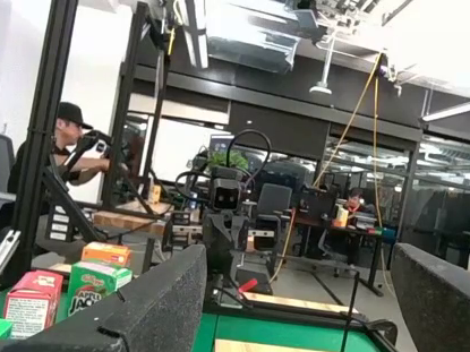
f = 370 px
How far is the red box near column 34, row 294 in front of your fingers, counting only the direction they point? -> 23.0cm from the fingertips.
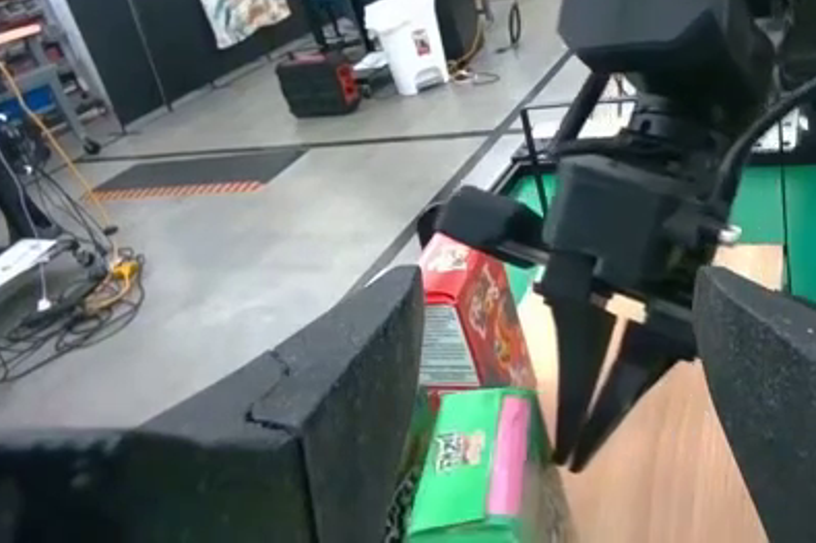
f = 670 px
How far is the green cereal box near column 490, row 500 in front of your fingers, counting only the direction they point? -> 8.3cm from the fingertips.
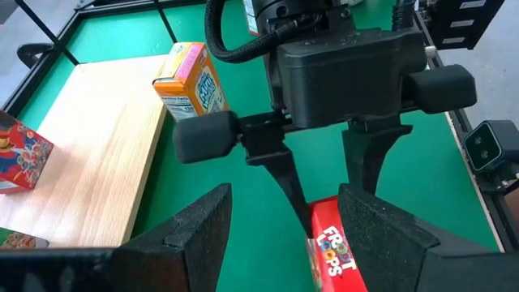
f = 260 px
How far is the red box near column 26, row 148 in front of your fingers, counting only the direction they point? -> 21.1cm from the fingertips.
